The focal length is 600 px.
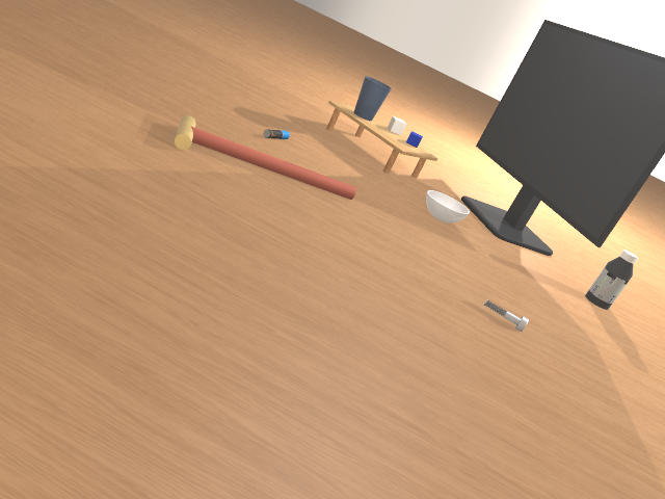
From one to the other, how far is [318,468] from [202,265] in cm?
28.9

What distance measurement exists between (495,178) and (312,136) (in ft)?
2.548

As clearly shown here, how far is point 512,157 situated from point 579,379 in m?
0.750

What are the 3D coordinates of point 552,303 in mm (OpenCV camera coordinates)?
(397, 97, 1084)

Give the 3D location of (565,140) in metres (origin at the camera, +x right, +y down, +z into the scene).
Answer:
(0.508, -0.237, 1.307)

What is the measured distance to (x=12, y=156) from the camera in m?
0.718

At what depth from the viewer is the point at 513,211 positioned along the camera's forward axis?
4.663 feet

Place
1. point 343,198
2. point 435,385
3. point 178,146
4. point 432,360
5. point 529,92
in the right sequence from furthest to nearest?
point 529,92 > point 343,198 > point 178,146 > point 432,360 > point 435,385

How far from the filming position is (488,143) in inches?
61.96

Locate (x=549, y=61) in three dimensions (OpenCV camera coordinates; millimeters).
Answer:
(518, -448, 1434)

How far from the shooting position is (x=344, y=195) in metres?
1.099

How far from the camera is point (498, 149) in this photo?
152.9 cm

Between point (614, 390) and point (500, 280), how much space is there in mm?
279

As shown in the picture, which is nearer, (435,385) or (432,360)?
(435,385)

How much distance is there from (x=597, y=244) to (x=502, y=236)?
21.3 centimetres

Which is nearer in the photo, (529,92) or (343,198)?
(343,198)

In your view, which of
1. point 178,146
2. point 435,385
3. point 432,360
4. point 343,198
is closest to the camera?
point 435,385

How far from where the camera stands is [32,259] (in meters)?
0.561

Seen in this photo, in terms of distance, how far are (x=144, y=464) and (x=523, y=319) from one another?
2.081ft

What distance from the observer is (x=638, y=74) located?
1169 mm

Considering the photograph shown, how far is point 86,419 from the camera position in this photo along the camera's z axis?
42.7cm

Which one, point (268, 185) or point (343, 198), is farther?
point (343, 198)

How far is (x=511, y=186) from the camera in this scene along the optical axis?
1.927 metres
